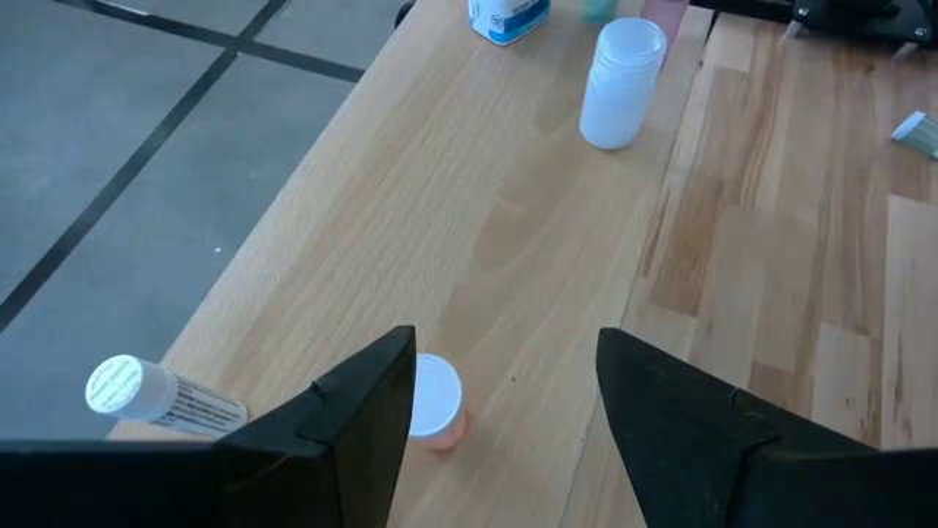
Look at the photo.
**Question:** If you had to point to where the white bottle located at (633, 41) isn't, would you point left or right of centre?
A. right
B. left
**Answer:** B.

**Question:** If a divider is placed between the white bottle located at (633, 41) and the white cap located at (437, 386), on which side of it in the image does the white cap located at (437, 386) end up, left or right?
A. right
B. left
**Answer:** B.

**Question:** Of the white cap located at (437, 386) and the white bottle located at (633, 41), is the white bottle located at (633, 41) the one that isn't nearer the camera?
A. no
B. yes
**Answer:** B.

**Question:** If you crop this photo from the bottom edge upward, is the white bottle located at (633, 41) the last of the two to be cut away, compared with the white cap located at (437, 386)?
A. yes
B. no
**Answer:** A.

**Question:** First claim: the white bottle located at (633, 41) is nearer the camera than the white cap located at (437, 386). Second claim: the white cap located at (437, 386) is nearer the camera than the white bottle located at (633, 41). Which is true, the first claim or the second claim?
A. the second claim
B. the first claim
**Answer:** A.

